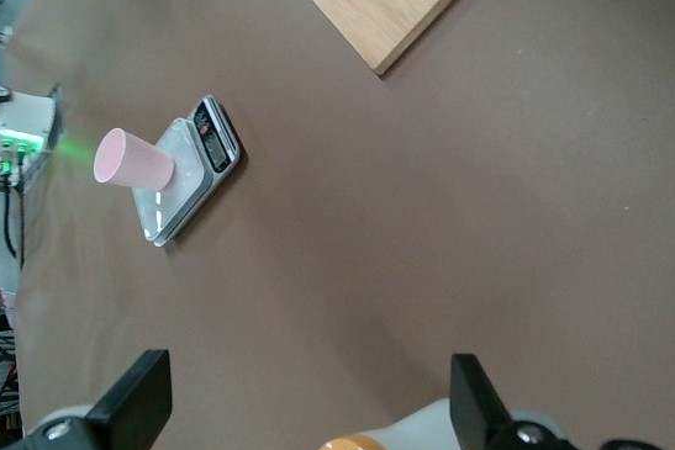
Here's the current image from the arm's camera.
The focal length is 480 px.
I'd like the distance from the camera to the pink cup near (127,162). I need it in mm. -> About 614 mm.
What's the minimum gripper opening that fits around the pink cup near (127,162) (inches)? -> 2.6 in, roughly.
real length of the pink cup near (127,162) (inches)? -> Roughly 4.1 in at its longest.
